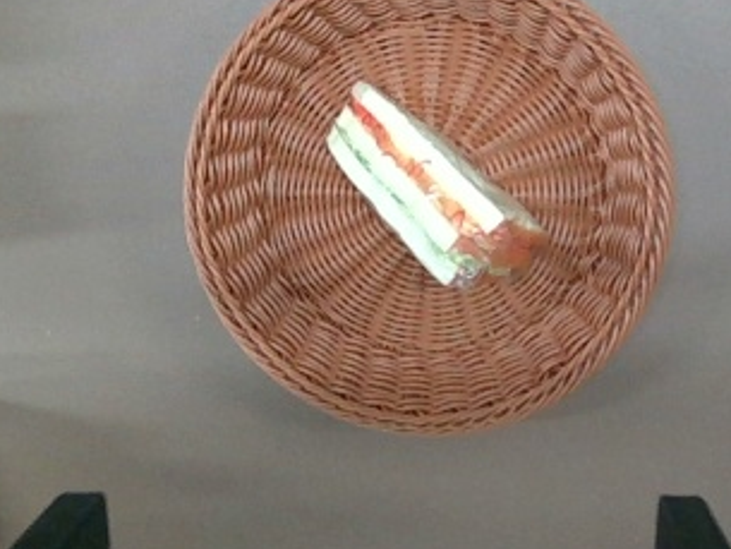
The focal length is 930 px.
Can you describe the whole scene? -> A round brown woven basket sits on a plain grey surface, with what looks like a wrapped sandwich with red and green filling inside it. Two dark gripper fingers show at the bottom corners of the view.
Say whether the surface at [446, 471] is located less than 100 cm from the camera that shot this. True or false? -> true
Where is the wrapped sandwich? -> The wrapped sandwich is in the round woven basket.
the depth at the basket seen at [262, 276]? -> I'd estimate 60.6 cm.
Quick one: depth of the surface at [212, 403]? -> Roughly 65.8 cm from the viewpoint.
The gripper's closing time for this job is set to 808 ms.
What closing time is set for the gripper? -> 808 ms
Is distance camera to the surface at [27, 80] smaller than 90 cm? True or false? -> true
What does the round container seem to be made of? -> Woven wicker or a similar material
